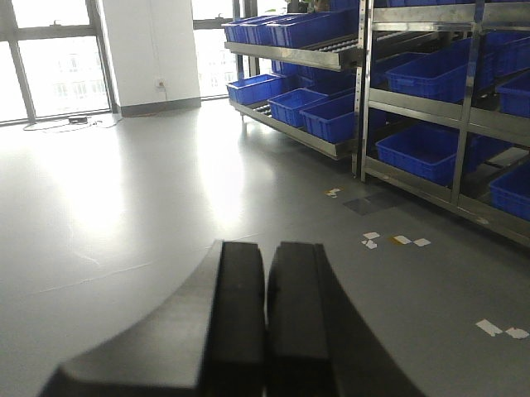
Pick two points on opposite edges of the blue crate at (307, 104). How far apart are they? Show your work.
Physical size ≈ 45.1 cm
Opposite edges: (272, 117), (327, 98)
Size in the image = √((327 − 272)² + (117 − 98)²) = 58 px
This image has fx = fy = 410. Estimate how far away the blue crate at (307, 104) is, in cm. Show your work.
Distance from the camera = focal length × physical size / size in the image = 410 × 45.1 / 58 = 318.8 cm
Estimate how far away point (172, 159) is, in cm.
311.9
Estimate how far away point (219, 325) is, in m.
0.083
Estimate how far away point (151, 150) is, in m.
3.327
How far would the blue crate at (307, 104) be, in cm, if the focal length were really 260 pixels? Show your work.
Distance from the camera = focal length × physical size / size in the image = 260 × 45.1 / 58 = 202.2 cm
